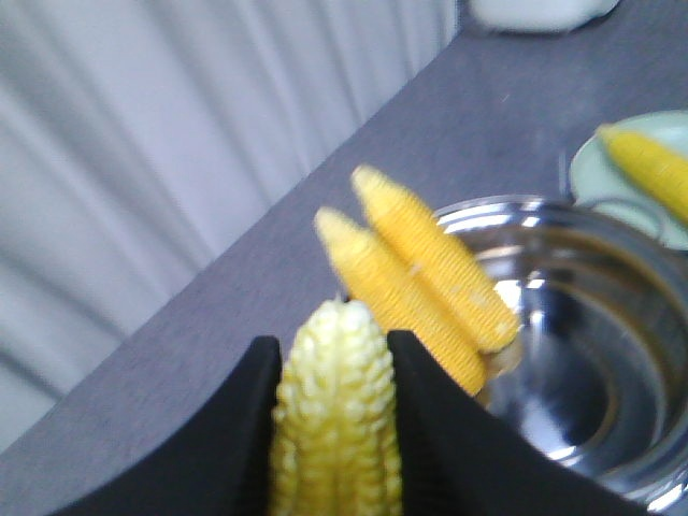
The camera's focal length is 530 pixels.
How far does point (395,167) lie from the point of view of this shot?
71.2 centimetres from the camera.
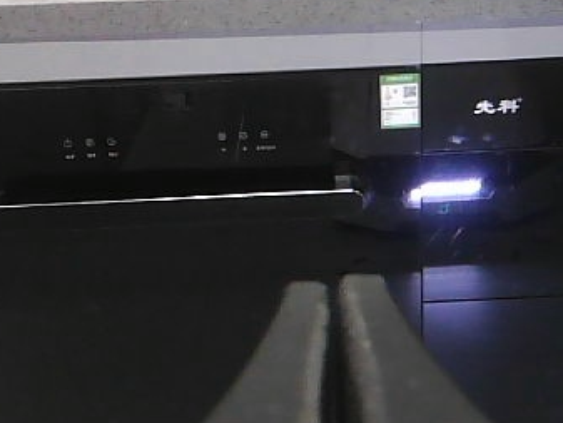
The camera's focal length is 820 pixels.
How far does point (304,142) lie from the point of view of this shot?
94.4 centimetres from the camera.
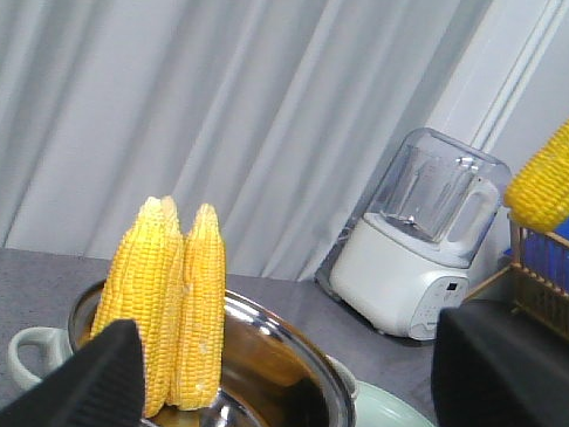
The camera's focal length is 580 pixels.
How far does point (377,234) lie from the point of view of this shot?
103.6 centimetres from the camera.
